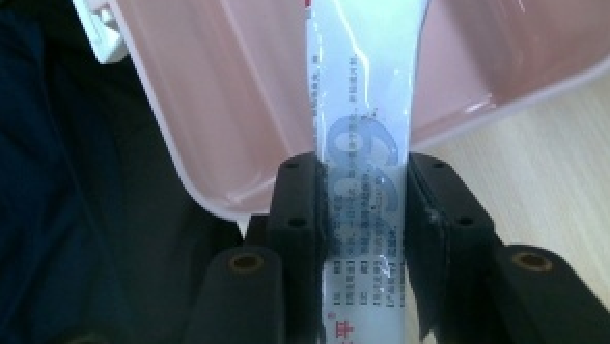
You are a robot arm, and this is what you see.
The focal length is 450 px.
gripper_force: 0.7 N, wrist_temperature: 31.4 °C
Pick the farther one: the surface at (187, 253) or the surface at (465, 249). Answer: The surface at (187, 253)
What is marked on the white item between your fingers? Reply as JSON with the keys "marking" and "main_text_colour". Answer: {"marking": "lines of small printed characters over a large blue design", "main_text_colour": "dark"}
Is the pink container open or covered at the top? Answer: The pink container is open at the top.
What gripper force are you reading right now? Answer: 0.7 N.
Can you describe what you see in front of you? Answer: My two black gripper fingers are on either side of a white tube-like item with printed writing on it. Behind it is an open pink container on a light wood-look surface. There is dark fabric on the left side of the view.
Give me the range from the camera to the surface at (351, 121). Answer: ~9.5 cm
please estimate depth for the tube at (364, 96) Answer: ~9.3 cm
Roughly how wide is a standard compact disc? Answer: A standard compact disc is 12 centimetres across.
